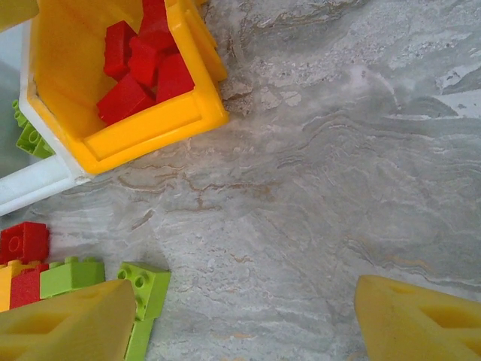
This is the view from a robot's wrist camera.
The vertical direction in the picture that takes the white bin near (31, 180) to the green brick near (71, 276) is down.
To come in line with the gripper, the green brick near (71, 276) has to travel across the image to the right.
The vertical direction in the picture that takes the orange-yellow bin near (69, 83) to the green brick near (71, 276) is down.
